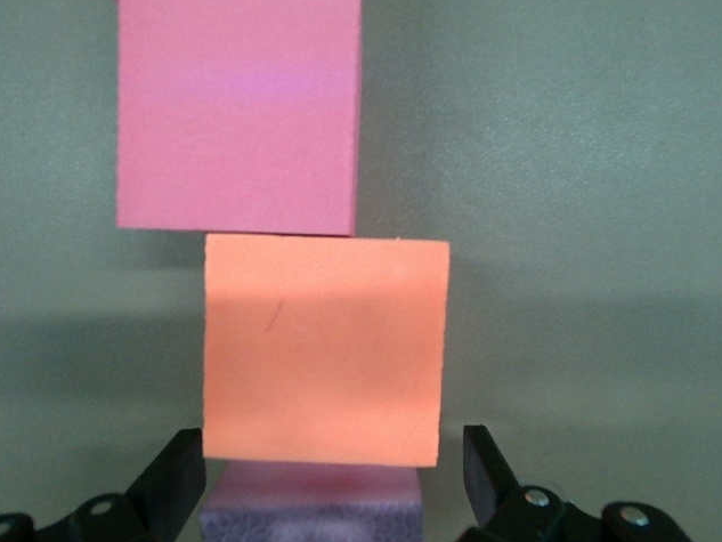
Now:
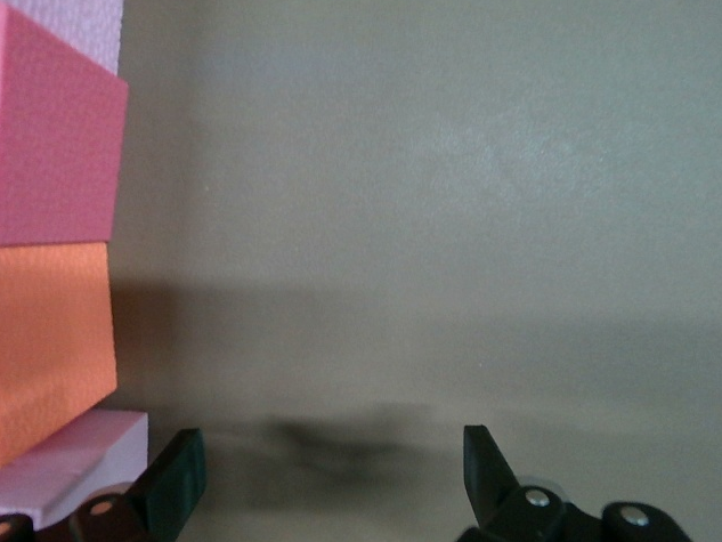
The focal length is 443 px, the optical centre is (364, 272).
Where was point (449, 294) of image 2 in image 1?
[699, 251]
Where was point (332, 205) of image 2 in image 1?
[572, 174]
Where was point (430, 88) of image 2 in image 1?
[662, 42]
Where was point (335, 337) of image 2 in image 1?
[586, 307]
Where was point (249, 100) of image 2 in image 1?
[480, 79]
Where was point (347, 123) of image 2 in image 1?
[580, 90]
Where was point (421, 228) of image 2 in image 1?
[664, 187]
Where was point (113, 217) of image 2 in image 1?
[355, 212]
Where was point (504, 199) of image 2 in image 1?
out of view
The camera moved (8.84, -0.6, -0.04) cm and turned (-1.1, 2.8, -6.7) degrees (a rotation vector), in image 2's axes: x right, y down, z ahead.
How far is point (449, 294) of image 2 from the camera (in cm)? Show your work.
Match in image 1: (699, 251)
Lens distortion: small
Without the rotation = (699, 251) rotated by (1.1, -2.8, 6.7) degrees = (667, 280)
Disparity in x = 667 - 449 = 218 px
Pixels from centre = 667 - 364 = 303 px
Depth = (focal length * move right - pixels from centre * move ahead) / disparity = (443 * 8.84 - 303 * (-0.04)) / 218 = (3916.12 - (-12.12)) / 218 = 3928.24 / 218 = 18.0 cm
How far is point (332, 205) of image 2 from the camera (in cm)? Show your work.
Match in image 1: (572, 174)
Lens distortion: small
Without the rotation = (572, 174) rotated by (1.1, -2.8, 6.7) degrees = (557, 191)
Disparity in x = 557 - 332 = 225 px
Pixels from centre = 557 - 364 = 193 px
Depth = (focal length * move right - pixels from centre * move ahead) / disparity = (443 * 8.84 - 193 * (-0.04)) / 225 = (3916.12 - (-7.72)) / 225 = 3923.84 / 225 = 17.4 cm
